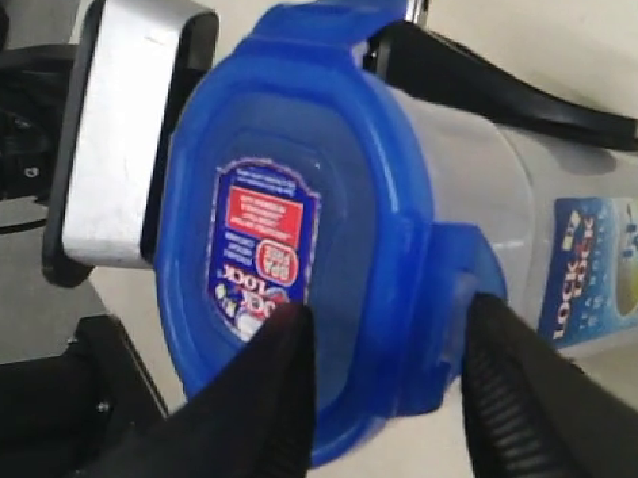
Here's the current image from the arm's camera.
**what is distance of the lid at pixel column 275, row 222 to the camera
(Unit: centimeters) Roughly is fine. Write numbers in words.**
Twelve centimetres.

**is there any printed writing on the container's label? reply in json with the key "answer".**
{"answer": "yes"}

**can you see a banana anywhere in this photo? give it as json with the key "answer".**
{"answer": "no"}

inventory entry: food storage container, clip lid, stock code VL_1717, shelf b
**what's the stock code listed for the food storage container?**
VL_1717

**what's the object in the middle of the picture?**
a plastic container with a blue lid

